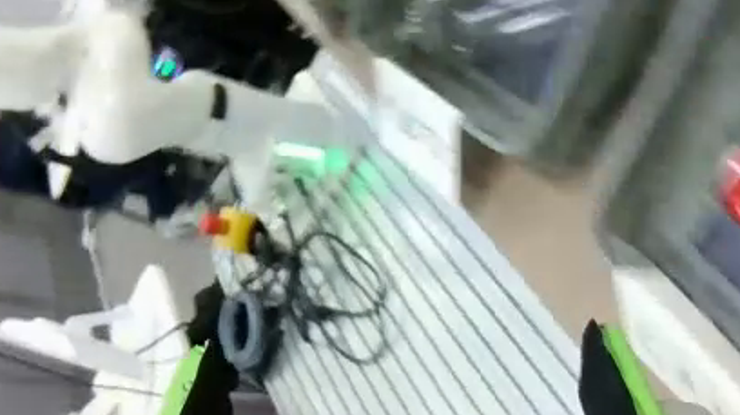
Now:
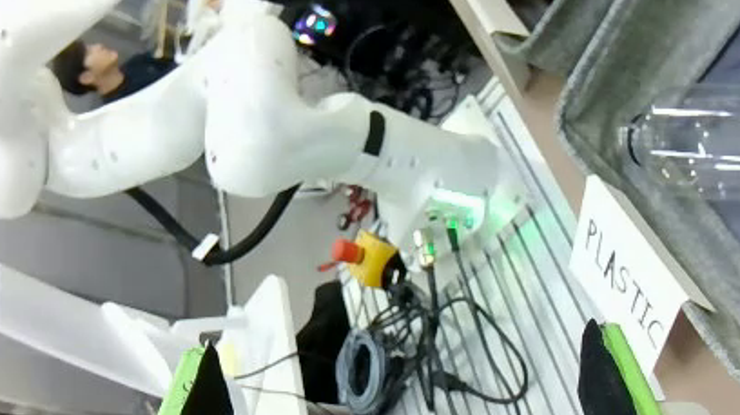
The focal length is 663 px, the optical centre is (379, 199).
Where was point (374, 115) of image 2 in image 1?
[217, 87]
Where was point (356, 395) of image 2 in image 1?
[240, 351]
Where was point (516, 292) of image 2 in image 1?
[363, 221]
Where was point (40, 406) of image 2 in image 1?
out of view
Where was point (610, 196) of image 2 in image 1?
[397, 69]
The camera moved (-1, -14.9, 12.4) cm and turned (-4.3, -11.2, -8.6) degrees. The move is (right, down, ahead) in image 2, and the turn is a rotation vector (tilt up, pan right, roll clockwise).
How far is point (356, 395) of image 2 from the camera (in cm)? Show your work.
In image 1: (240, 351)
Lens distortion: small
Without the rotation = (240, 351) rotated by (4.3, 11.2, 8.6) degrees = (356, 284)
Parallax in y = 284 - 395 = -111 px
Pixels from centre = 284 - 199 = 85 px
Depth = (focal length · move down - pixels from centre · move ahead) / parallax = (663 · (-14.9) - 85 · 12.4) / (-111) = (-9878.7 - 1054) / (-111) = -10932.7 / (-111) = 98.5 cm
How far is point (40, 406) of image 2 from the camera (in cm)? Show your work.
In image 1: out of view, so can't triangulate
Estimated depth ≈ 282.6 cm
